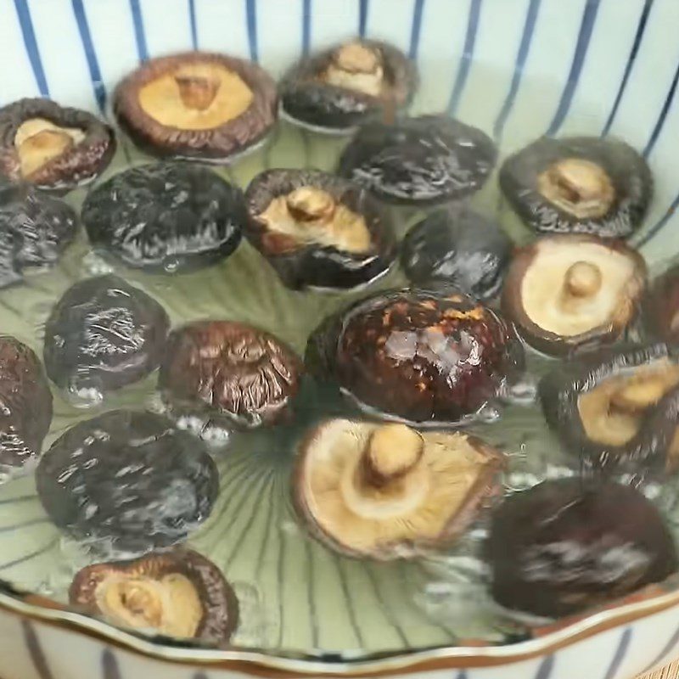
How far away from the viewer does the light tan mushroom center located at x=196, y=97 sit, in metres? 0.396 m
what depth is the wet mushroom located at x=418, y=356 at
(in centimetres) 32.4 cm
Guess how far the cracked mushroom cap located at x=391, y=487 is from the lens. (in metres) 0.315 m
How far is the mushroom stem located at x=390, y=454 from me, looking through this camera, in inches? 12.0 in
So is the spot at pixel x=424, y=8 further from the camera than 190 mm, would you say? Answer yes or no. Yes
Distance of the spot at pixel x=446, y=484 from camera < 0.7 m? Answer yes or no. Yes
